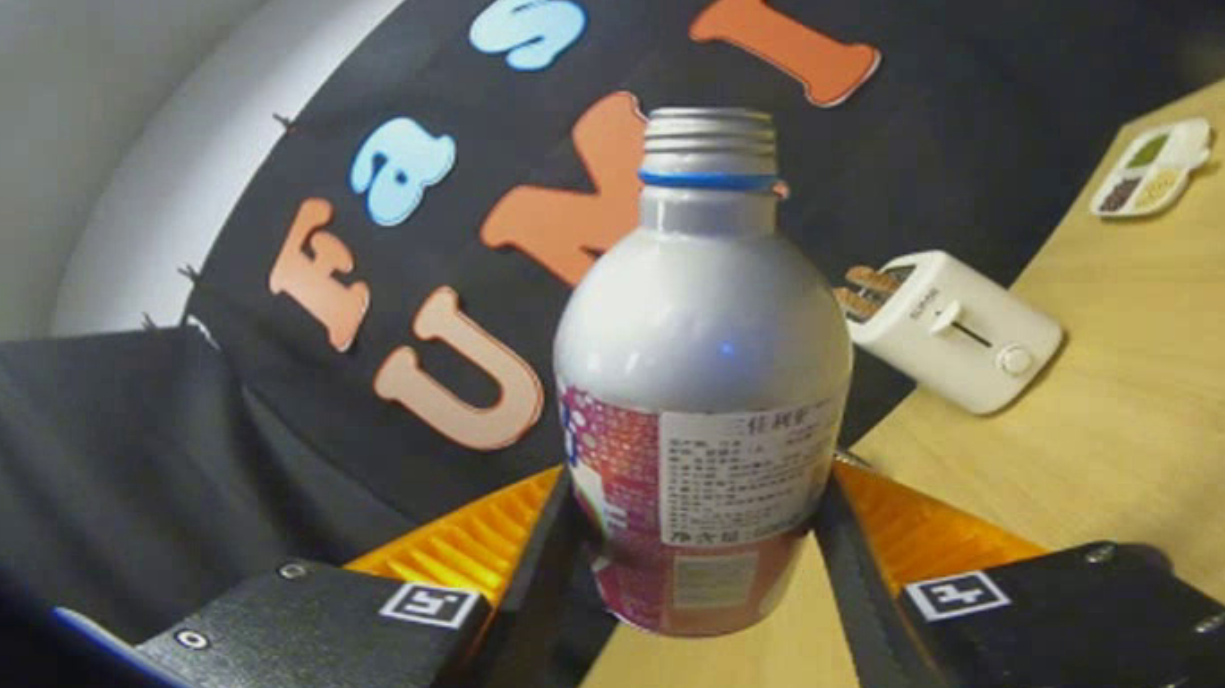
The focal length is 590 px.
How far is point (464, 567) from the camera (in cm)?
9.1
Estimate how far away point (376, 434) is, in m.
0.914
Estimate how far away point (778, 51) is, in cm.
76.0
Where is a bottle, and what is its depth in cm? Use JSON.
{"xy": [702, 335], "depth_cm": 9.8}
